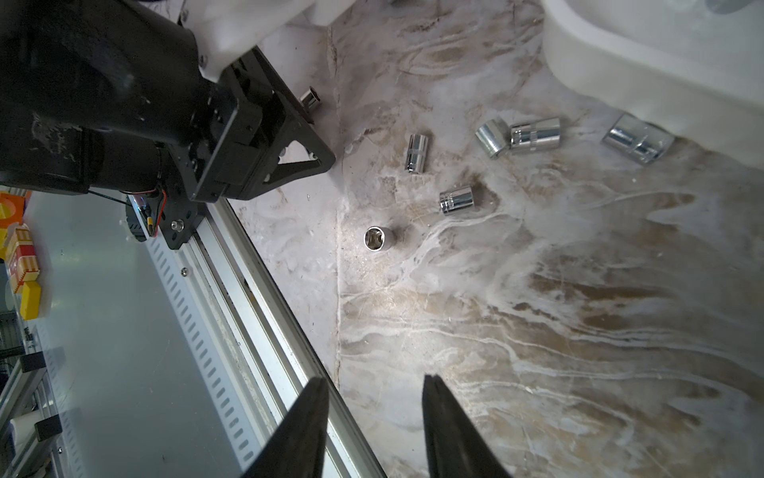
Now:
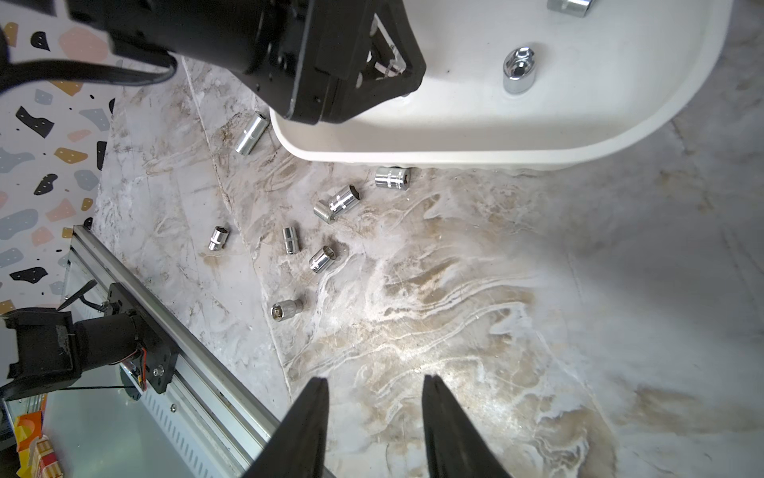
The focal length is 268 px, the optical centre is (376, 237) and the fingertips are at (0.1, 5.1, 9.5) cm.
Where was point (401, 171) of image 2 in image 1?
[664, 137]
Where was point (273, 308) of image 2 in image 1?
[371, 231]
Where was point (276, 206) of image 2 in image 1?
[407, 98]
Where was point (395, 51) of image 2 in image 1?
out of view
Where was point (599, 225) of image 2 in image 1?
out of view
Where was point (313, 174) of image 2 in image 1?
[487, 77]
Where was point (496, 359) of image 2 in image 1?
[658, 434]
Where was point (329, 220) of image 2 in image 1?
[494, 154]
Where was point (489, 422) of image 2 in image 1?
out of view
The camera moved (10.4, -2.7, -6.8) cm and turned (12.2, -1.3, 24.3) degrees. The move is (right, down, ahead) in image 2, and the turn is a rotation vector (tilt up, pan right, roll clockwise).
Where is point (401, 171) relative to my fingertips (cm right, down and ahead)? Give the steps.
In image 1: (664, 137)
Lens distortion: small
Corrected for the turn = (664, 137) rotated by (-12.2, 1.3, -24.3) degrees = (598, 95)
Disparity in x = 598 - 401 = 197 px
Pixels from centre = 598 - 376 = 222 px
Depth = (focal length * move right - pixels from centre * move ahead) / disparity = (268 * 10.4 - 222 * (-6.8)) / 197 = (2787.2 - (-1509.6)) / 197 = 4296.8 / 197 = 21.8 cm
Right of the camera ≈ 2.0 cm
Down from the camera ≈ -5.0 cm
Offset = (right, down, depth) - fingertips = (2.0, -5.0, 21.8) - (0.1, 5.1, 9.5) = (1.9, -10.1, 12.3) cm
Is that point where the fingertips would close? no
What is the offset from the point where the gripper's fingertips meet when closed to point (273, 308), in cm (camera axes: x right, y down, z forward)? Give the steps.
In image 1: (371, 231)
Lens distortion: small
Corrected for the turn = (371, 231) rotated by (-12.2, 1.3, -24.3) degrees = (387, 288)
Disparity in x = 387 - 273 = 114 px
Pixels from centre = 387 - 376 = 11 px
Depth = (focal length * move right - pixels from centre * move ahead) / disparity = (268 * 10.4 - 11 * (-6.8)) / 114 = (2787.2 - (-74.8)) / 114 = 2862 / 114 = 25.1 cm
Right of the camera ≈ -9.6 cm
Down from the camera ≈ 6.2 cm
Offset = (right, down, depth) - fingertips = (-9.6, 6.2, 25.1) - (0.1, 5.1, 9.5) = (-9.7, 1.1, 15.6) cm
Is that point where the fingertips would close? no
